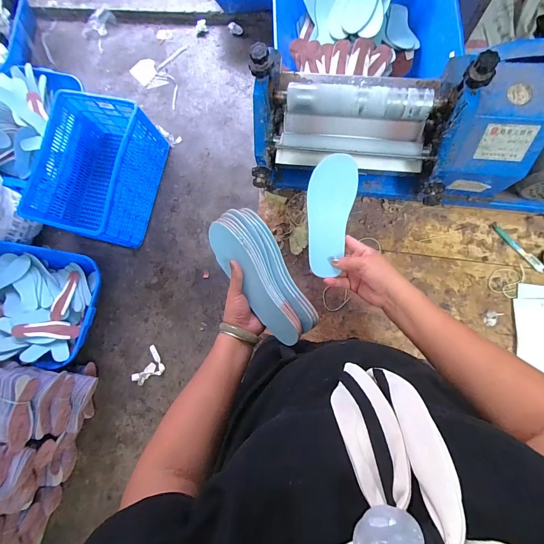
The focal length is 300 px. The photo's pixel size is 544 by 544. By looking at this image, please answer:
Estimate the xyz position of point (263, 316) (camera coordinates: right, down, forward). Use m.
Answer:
(-0.015, 0.072, 0.489)

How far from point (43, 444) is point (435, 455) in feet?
5.113

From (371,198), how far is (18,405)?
139.4cm

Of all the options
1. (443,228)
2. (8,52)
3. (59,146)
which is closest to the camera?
(443,228)

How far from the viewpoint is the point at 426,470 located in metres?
0.164

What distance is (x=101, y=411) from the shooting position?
143.9 centimetres

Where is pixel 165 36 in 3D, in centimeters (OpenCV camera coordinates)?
(-58.5, -129.0, 163.7)

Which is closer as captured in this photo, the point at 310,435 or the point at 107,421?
the point at 310,435

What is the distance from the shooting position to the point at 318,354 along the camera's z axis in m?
0.393

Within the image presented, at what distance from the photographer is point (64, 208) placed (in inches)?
57.60

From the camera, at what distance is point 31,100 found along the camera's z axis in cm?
148.6

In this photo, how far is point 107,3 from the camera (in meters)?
1.634

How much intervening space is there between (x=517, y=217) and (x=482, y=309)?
0.217 metres

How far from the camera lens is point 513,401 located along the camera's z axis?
1.030ft

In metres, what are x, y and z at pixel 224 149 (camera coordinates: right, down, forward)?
(-0.243, -0.621, 1.514)

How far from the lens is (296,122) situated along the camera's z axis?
1.978ft

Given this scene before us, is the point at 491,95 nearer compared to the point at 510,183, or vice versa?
the point at 491,95

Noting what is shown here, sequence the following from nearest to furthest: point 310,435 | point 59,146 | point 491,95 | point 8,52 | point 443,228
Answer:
point 310,435
point 491,95
point 443,228
point 59,146
point 8,52

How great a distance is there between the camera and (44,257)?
143.4 centimetres

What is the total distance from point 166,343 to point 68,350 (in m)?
0.414

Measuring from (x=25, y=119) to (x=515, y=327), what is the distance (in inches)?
83.37

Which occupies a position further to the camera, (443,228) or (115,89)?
(115,89)

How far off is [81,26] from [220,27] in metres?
0.808
